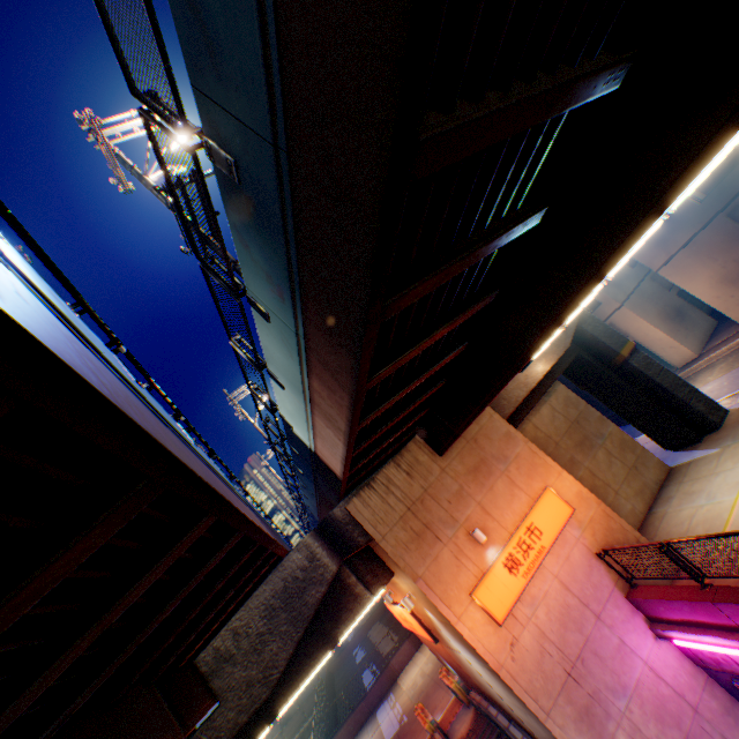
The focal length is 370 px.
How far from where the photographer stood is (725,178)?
19266 mm

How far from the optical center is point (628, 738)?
9656mm

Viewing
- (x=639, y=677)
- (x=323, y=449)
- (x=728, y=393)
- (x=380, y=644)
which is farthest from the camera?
(x=380, y=644)

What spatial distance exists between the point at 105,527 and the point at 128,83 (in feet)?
15.5

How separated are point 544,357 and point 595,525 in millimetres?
6835

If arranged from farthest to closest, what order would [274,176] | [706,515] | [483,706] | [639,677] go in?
1. [483,706]
2. [706,515]
3. [639,677]
4. [274,176]

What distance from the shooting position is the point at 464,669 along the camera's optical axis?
14555 mm

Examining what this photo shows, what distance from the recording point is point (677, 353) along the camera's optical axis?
25875 millimetres

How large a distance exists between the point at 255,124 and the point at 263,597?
11671 mm

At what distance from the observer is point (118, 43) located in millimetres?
3885

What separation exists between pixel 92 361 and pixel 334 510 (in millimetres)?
10563

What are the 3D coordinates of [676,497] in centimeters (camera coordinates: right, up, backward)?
(1221, -508, -1472)

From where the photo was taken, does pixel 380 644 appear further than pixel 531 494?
Yes

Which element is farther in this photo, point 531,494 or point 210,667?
point 531,494

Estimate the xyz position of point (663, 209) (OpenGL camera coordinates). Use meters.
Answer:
(3.48, 1.90, -4.38)

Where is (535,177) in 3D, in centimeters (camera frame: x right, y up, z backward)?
(231, 268, -516)

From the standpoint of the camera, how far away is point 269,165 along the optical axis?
3.42 m

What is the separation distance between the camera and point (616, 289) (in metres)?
27.5

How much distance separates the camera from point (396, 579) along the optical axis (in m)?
13.2

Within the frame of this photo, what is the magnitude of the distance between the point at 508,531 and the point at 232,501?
10.0 metres

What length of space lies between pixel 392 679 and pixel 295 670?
19165 millimetres

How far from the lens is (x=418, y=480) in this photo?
12.4 m

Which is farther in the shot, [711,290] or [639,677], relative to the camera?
[711,290]
